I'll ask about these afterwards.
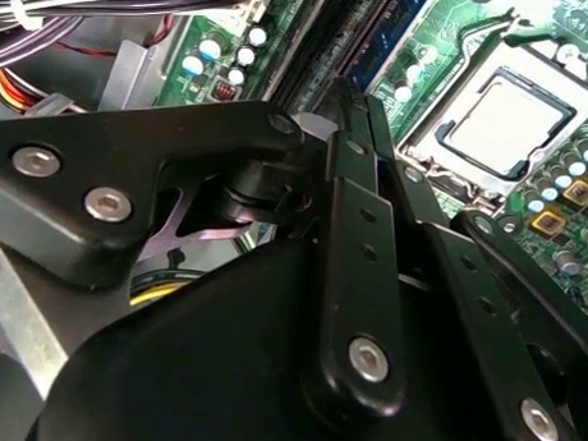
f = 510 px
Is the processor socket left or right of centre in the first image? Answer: right
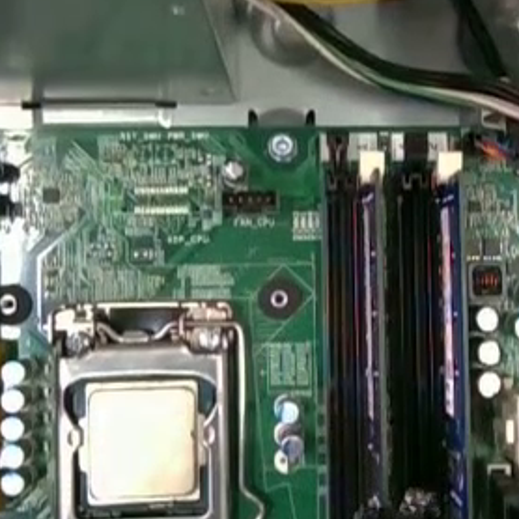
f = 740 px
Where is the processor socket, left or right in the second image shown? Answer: left
